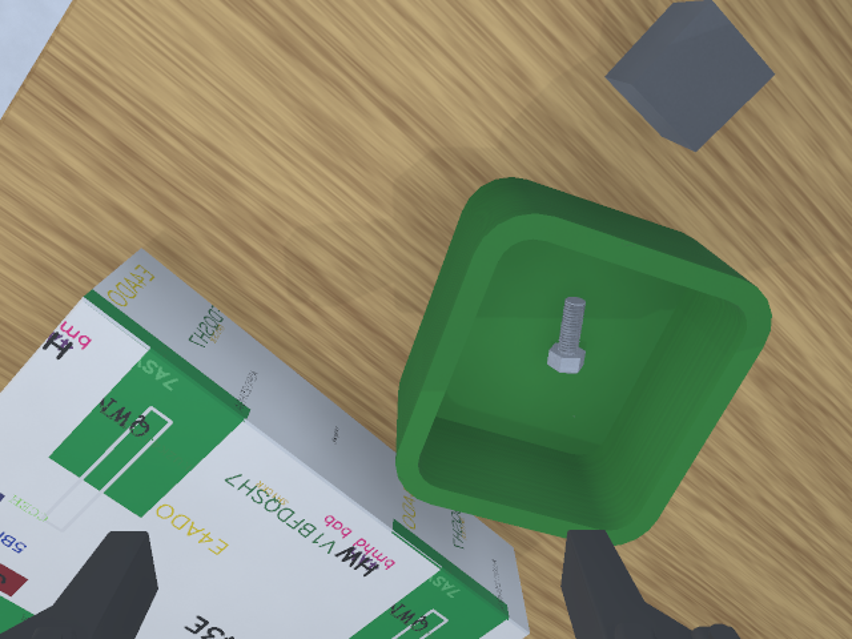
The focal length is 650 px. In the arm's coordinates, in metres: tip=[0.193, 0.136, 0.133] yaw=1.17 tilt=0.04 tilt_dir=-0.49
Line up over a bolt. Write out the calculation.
Bolt: at (569, 338)
Spot straight below the gripper: (382, 325)
Offset right in the picture: about 0.071 m
Offset up in the picture: about 0.001 m
Picture right, in the arm's axes = (cos(yaw), sin(yaw)) = (cos(1.17), sin(1.17)) = (0.390, 0.921)
Picture up, in the arm's axes = (-sin(yaw), cos(yaw)) = (-0.921, 0.390)
Move = offset right * picture right + offset up * picture up = 0.071 * (0.390, 0.921) + 0.001 * (-0.921, 0.390) = (0.027, 0.066) m
New position = tip + move = (0.193, 0.136) + (0.027, 0.066) = (0.220, 0.202) m
Length of the move = sqrt(0.027^2 + 0.066^2) = 0.071 m
Lined up before moving (within 0.02 m)? 0.071 >= 0.02, so no
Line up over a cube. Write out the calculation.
Cube: at (690, 73)
Spot straight below the gripper: (382, 325)
Offset right in the picture: about 0.093 m
Offset up in the picture: about 0.097 m
Picture right, in the arm's axes = (cos(yaw), sin(yaw)) = (cos(1.17), sin(1.17)) = (0.390, 0.921)
Picture up, in the arm's axes = (-sin(yaw), cos(yaw)) = (-0.921, 0.390)
Move = offset right * picture right + offset up * picture up = 0.093 * (0.390, 0.921) + 0.097 * (-0.921, 0.390) = (-0.053, 0.123) m
New position = tip + move = (0.193, 0.136) + (-0.053, 0.123) = (0.140, 0.259) m
Length of the move = sqrt((-0.053)^2 + 0.123^2) = 0.134 m
Lined up before moving (within 0.02 m)? 0.134 >= 0.02, so no
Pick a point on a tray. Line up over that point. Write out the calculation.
Tray: at (591, 418)
Spot straight below the gripper: (382, 325)
Offset right in the picture: about 0.088 m
Offset up in the picture: about -0.041 m
Picture right, in the arm's axes = (cos(yaw), sin(yaw)) = (cos(1.17), sin(1.17)) = (0.390, 0.921)
Picture up, in the arm's axes = (-sin(yaw), cos(yaw)) = (-0.921, 0.390)
Move = offset right * picture right + offset up * picture up = 0.088 * (0.390, 0.921) + (-0.041) * (-0.921, 0.390) = (0.072, 0.065) m
New position = tip + move = (0.193, 0.136) + (0.072, 0.065) = (0.265, 0.201) m
Length of the move = sqrt(0.072^2 + 0.065^2) = 0.097 m
Lined up before moving (within 0.02 m)? 0.097 >= 0.02, so no
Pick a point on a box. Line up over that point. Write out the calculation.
Box: at (225, 486)
Spot straight below the gripper: (382, 325)
Offset right in the picture: about -0.054 m
Offset up in the picture: about -0.040 m
Picture right, in the arm's axes = (cos(yaw), sin(yaw)) = (cos(1.17), sin(1.17)) = (0.390, 0.921)
Picture up, in the arm's axes = (-sin(yaw), cos(yaw)) = (-0.921, 0.390)
Move = offset right * picture right + offset up * picture up = -0.054 * (0.390, 0.921) + (-0.040) * (-0.921, 0.390) = (0.016, -0.065) m
New position = tip + move = (0.193, 0.136) + (0.016, -0.065) = (0.209, 0.071) m
Length of the move = sqrt(0.016^2 + (-0.065)^2) = 0.067 m
Lined up before moving (within 0.02 m)? 0.067 >= 0.02, so no
